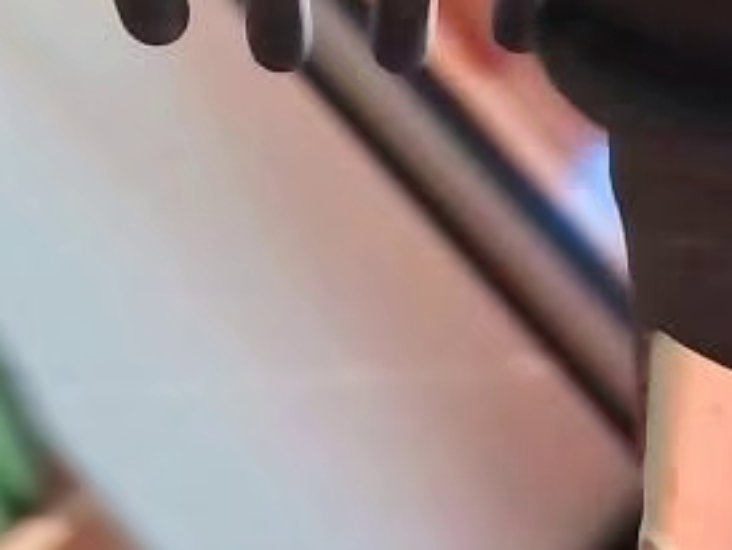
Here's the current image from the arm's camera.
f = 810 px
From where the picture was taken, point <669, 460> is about one hundred seven millimetres away.
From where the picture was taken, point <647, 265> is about eighty-seven millimetres away.
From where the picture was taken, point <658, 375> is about ninety-eight millimetres away.
